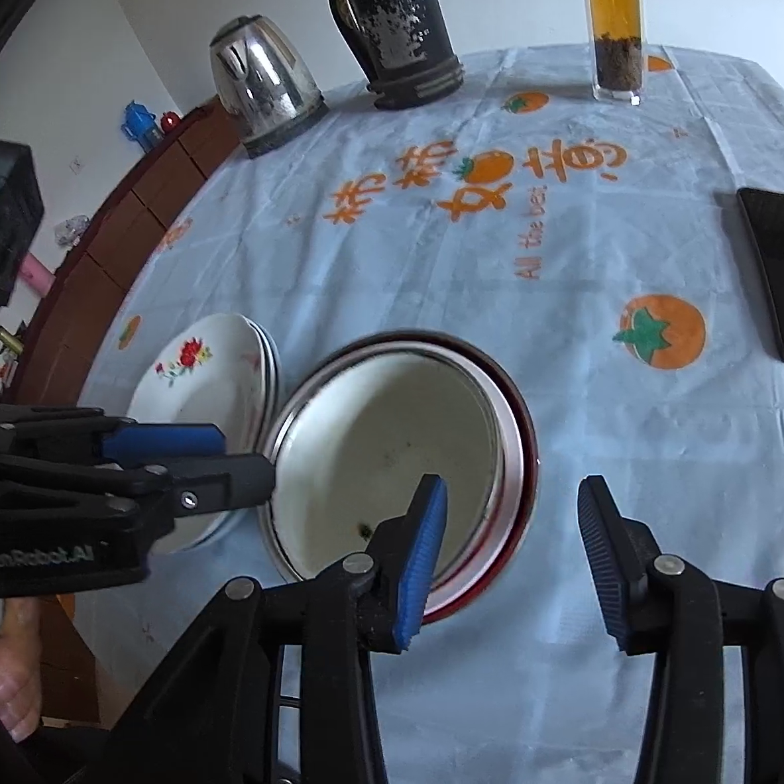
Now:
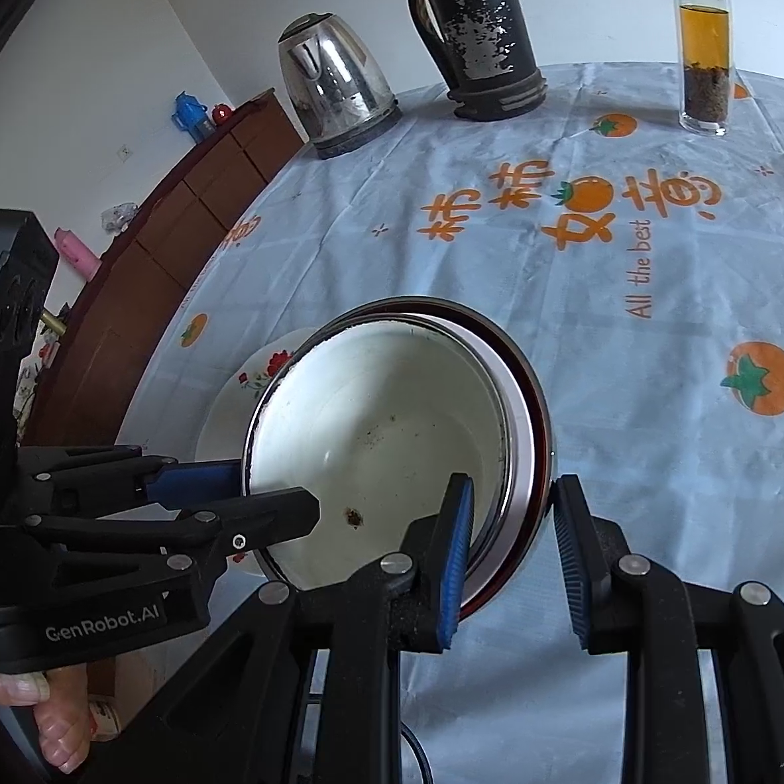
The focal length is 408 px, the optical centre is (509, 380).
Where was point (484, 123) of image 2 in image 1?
[401, 111]
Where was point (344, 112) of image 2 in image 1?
[273, 113]
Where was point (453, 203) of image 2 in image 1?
[360, 188]
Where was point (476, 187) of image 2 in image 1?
[383, 171]
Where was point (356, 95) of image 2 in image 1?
[284, 95]
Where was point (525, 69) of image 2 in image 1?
[439, 55]
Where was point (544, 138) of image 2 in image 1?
[454, 120]
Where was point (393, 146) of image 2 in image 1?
[315, 140]
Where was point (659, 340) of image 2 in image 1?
[546, 299]
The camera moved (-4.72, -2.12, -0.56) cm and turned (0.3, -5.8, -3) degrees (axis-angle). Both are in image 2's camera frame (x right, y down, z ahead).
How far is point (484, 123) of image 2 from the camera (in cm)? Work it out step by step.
Match in image 1: (401, 111)
Lens distortion: too large to triangulate
Estimated depth ~ 46.5 cm
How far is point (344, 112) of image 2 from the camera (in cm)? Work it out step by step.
Match in image 1: (273, 113)
Lens distortion: too large to triangulate
Estimated depth ~ 49.5 cm
